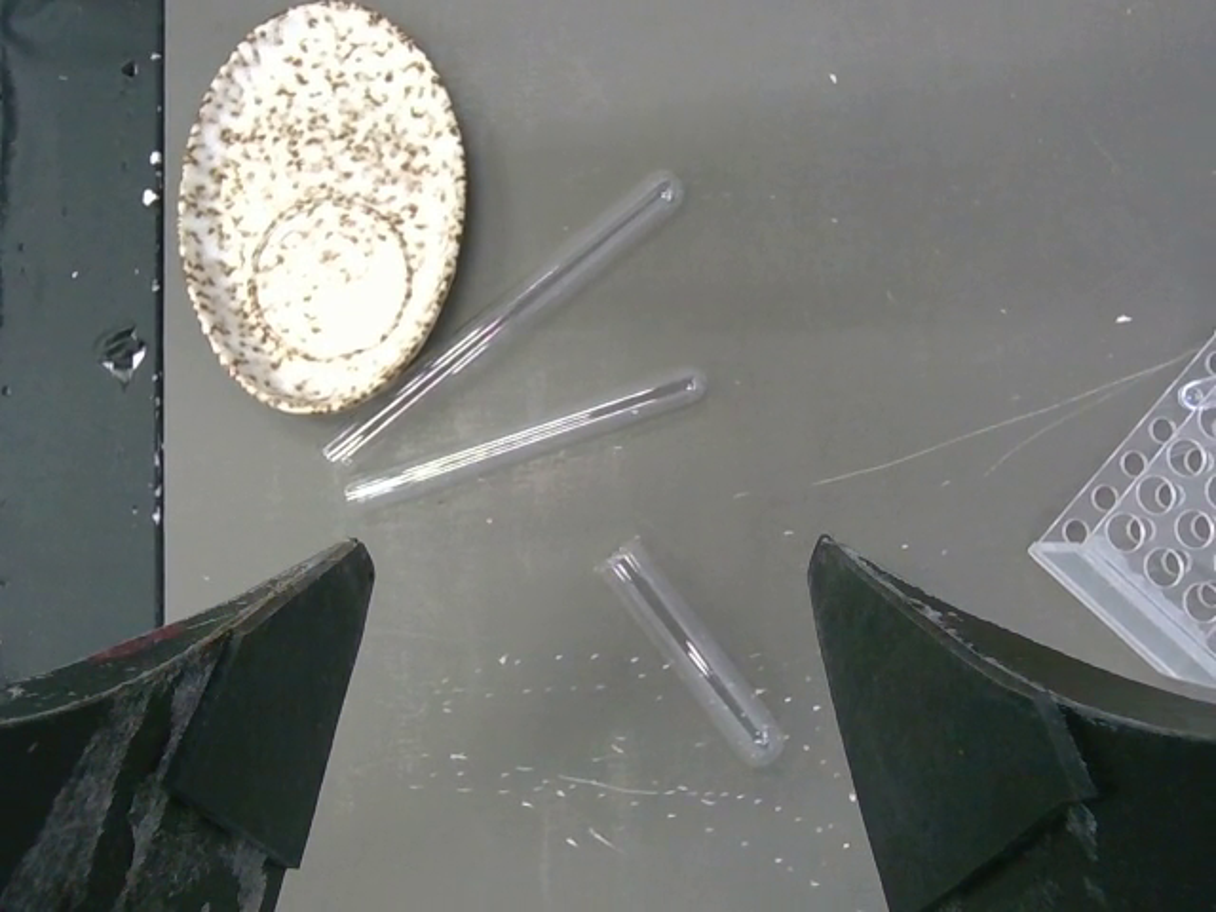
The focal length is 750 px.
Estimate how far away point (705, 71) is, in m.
0.317
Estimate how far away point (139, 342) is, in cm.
29.8
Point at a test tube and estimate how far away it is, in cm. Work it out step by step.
Pixel: (643, 589)
Edge pixels: (616, 552), (772, 758)
Size in the image = √((772 − 616)² + (758 − 552)²) = 258 px
Actual size ≈ 10.2 cm
Depth = focal length × actual size ÷ size in the image = 750 × 10.2 ÷ 258 = 29.7 cm
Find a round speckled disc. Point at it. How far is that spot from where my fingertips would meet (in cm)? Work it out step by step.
Where the fingertips would meet: at (589, 563), depth ≈ 14.9 cm
Round speckled disc: at (323, 170), depth ≈ 30.4 cm
Forward = object depth − fingertip depth = 30.4 − 14.9 = 15.5 cm
Right of the fingertips ≈ -11.3 cm
Down from the fingertips ≈ -14.0 cm
Straight-line distance = √(forward² + right² + down²) = √(15.5² + (-11.3)² + (-14.0)²) = 23.7 cm
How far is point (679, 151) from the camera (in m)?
0.314
